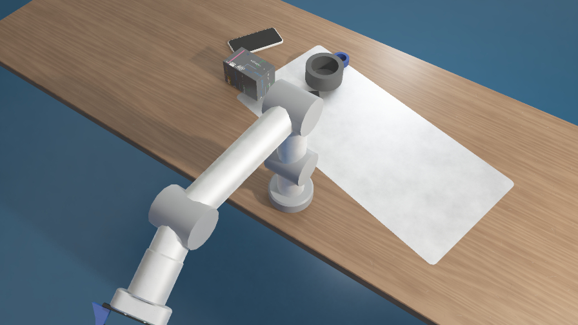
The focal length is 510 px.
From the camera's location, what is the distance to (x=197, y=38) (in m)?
1.53

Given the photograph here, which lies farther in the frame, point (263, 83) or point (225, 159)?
point (263, 83)

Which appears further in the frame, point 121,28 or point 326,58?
point 121,28

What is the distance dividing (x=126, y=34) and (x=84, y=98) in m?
0.27

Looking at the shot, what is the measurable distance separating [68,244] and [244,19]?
1109mm

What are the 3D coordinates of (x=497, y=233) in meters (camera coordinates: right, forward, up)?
(0.471, 1.143, -0.161)

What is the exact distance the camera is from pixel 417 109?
1366 millimetres

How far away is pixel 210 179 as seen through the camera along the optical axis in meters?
0.87

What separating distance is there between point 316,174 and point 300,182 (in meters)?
0.17

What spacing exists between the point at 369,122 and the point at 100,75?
2.513ft

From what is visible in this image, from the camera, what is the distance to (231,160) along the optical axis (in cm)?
88.0

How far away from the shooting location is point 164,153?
127.0cm

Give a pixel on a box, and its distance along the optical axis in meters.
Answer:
(249, 73), 1.332 meters

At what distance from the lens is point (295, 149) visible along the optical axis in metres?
1.01

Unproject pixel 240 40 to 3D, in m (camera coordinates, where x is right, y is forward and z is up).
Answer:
(-0.144, 1.512, 0.363)

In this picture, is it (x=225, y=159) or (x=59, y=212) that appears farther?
(x=59, y=212)

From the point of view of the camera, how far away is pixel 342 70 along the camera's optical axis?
138.3cm

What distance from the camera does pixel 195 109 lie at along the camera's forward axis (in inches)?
53.46

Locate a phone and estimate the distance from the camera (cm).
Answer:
(257, 40), 151.3 cm
